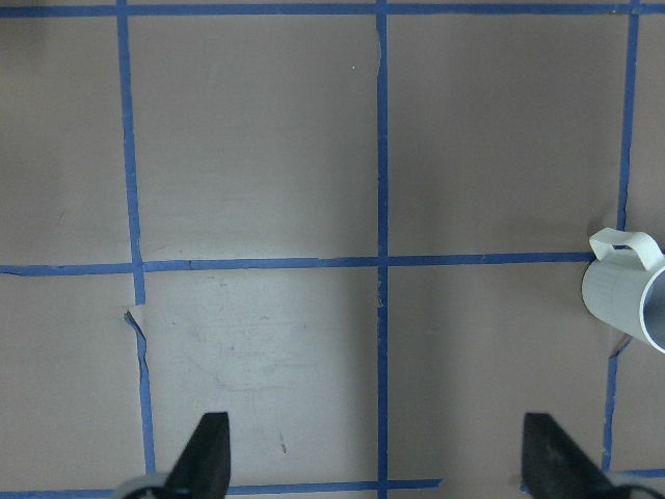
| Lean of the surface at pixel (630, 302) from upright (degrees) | 4° |
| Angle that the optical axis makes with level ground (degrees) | 83° |
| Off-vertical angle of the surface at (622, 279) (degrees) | 3° |
